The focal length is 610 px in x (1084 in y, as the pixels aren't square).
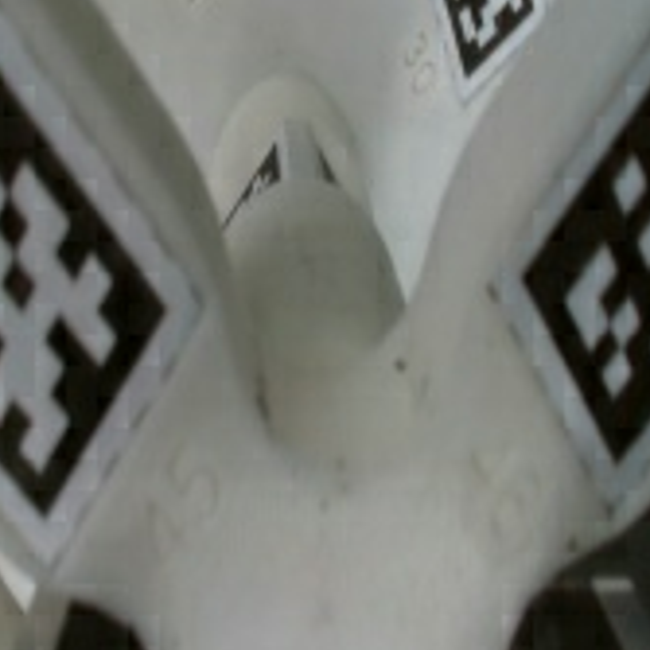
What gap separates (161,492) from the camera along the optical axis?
0.063 m

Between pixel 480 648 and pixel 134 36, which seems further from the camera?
pixel 134 36

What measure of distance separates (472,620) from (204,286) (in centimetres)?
4.0

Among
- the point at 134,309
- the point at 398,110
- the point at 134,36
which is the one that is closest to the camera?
the point at 134,309

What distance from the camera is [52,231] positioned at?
54 mm

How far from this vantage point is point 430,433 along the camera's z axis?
0.223 feet

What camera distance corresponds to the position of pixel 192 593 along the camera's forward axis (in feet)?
0.223

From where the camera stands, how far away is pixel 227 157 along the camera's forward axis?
149mm

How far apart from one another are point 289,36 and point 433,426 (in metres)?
0.113

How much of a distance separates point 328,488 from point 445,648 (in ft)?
0.063

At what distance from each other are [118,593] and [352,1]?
0.123m

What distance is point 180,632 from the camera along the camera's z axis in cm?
6.9

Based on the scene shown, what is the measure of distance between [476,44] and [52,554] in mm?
143

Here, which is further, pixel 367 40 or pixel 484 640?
pixel 367 40

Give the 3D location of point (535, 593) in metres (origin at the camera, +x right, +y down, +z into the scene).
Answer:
(0.024, 0.018, 0.074)

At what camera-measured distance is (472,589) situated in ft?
0.240

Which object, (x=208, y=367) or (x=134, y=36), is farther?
(x=134, y=36)

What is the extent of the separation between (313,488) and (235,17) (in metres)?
0.111

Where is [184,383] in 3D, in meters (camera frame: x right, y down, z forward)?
(-0.014, 0.003, 0.060)

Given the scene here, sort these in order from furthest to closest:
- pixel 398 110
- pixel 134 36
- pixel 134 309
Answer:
pixel 398 110 → pixel 134 36 → pixel 134 309

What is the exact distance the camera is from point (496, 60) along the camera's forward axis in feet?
0.574

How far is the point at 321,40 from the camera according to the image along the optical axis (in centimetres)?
16.8

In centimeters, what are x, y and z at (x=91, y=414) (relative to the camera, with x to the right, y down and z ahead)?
(-2.3, 0.5, 5.9)
